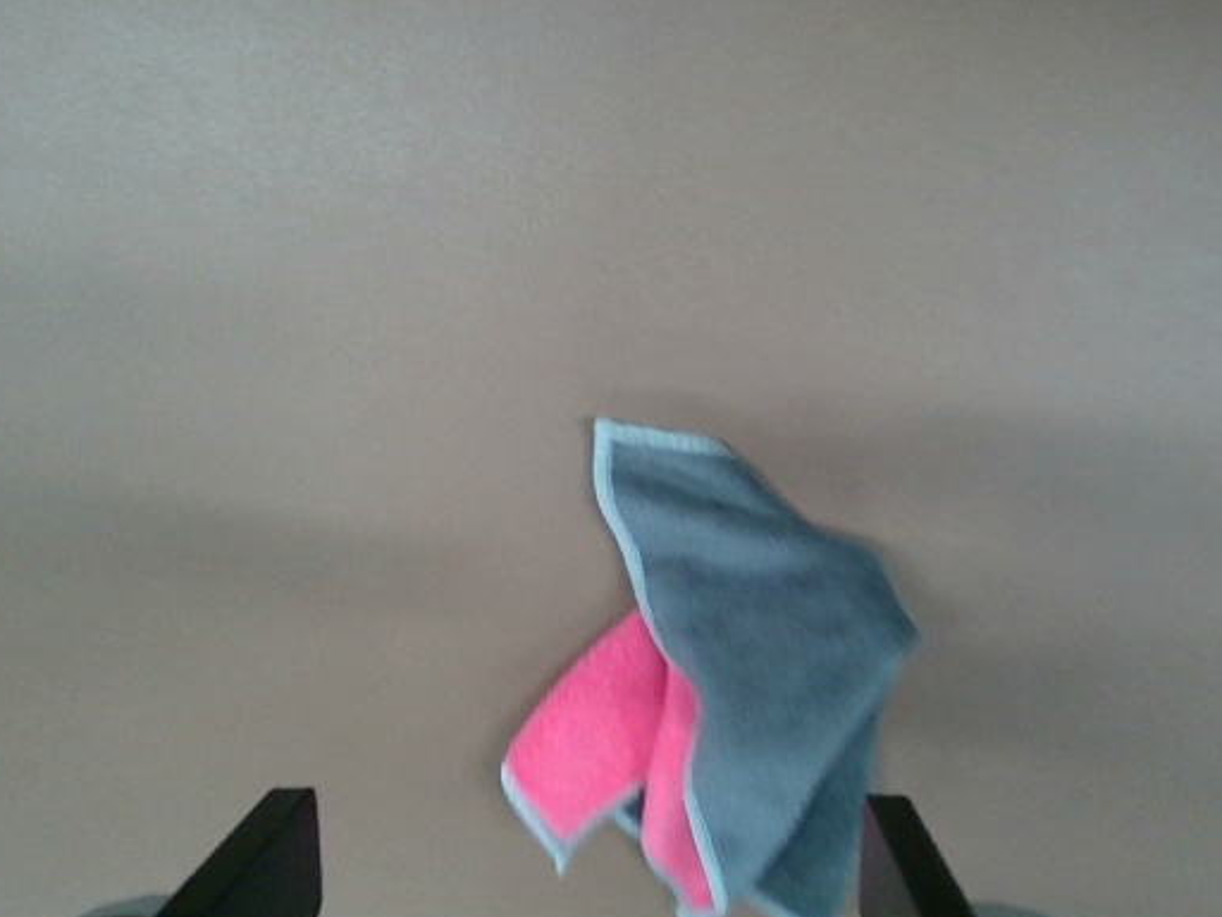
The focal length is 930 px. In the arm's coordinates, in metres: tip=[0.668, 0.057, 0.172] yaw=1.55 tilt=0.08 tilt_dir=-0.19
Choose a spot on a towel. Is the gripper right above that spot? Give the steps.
Towel: at (710, 727)
Going straight down, the gripper lands at: (631, 555)
Gap right in the image ~ 0.027 m
Gap up in the image ~ -0.054 m
Image right, in the arm's axes = (cos(yaw), sin(yaw)) = (cos(1.55), sin(1.55)) = (0.021, 1.000)
Image up, in the arm's axes = (-sin(yaw), cos(yaw)) = (-1.000, 0.021)
Move = gap right * image right + gap up * image up = 0.027 * (0.021, 1.000) + (-0.054) * (-1.000, 0.021) = (0.055, 0.026) m
Target = tip + move = (0.668, 0.057) + (0.055, 0.026) = (0.723, 0.083) m
Distance to move = sqrt(0.055**2 + 0.026**2) = 0.061 m
Lined up (within 0.02 m)? 0.061 >= 0.02, so no
